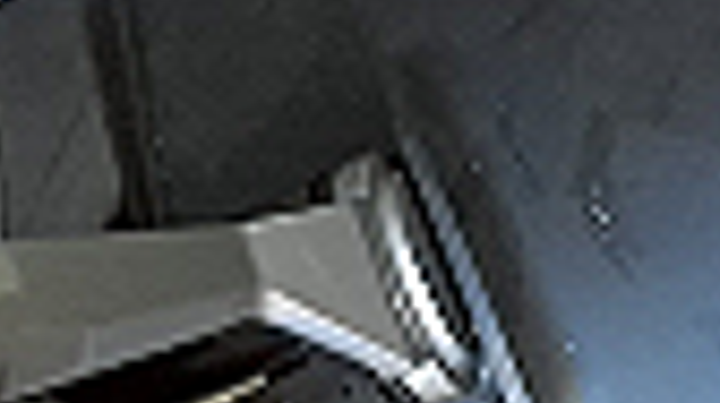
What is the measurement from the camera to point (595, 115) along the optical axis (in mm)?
386

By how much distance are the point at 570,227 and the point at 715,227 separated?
6.7 centimetres

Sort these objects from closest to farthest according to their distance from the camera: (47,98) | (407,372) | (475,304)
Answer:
(407,372), (475,304), (47,98)

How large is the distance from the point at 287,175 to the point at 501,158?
0.139 meters

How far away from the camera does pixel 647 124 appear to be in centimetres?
37.8

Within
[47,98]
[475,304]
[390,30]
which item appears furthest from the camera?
[47,98]

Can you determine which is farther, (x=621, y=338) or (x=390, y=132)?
(x=390, y=132)

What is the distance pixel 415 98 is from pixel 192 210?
16.9 cm

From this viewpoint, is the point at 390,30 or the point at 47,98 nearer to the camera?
the point at 390,30

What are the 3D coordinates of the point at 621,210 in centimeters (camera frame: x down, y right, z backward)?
(0.4, 13.0, -37.7)

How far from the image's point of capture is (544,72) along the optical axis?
0.397 meters

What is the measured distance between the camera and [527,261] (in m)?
0.388

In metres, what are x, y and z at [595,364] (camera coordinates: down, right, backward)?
(0.080, 0.116, -0.372)

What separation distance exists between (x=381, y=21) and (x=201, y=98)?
0.478 ft

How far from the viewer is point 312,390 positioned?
0.269 m

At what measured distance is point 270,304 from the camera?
0.254 metres

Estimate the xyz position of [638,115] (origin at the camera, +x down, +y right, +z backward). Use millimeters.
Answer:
(-43, 140, -379)

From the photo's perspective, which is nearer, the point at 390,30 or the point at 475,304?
the point at 475,304

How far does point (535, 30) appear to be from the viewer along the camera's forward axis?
402 mm

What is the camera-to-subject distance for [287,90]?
482mm

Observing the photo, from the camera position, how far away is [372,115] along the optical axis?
1.492ft

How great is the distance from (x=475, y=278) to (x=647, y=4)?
16.6 centimetres

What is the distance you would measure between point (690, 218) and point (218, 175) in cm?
28.1
